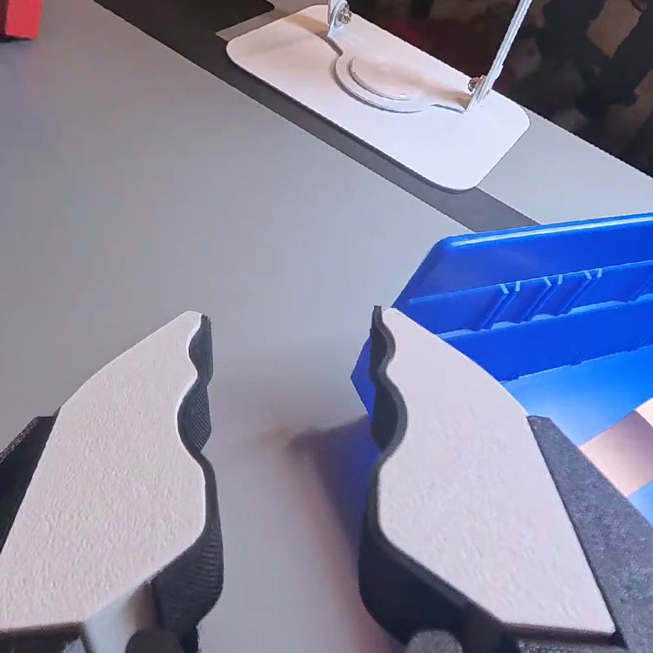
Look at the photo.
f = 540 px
Question: Estimate depth: the point at 360,647. Report lengths in cm.
Answer: 20.1

Question: What's the straight distance from the point at 123,55 over to the point at 322,617 in cm?
Answer: 39.5

Question: How far away from the viewer does the point at 491,98 sit in cm?
Answer: 48.6

Question: Which is more close to camera, the point at 123,55 or the point at 584,642?
Answer: point at 584,642

